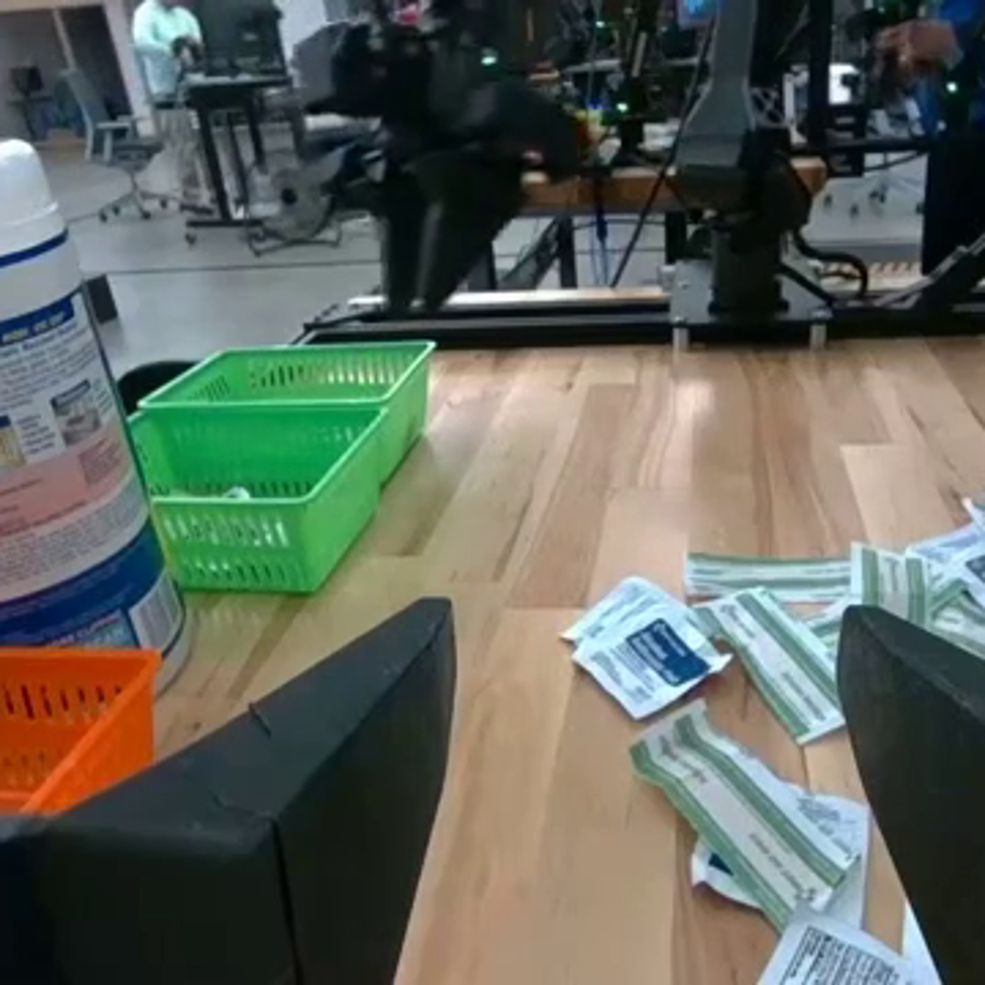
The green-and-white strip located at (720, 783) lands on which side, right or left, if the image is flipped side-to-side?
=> left
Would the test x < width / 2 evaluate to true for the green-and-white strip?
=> no
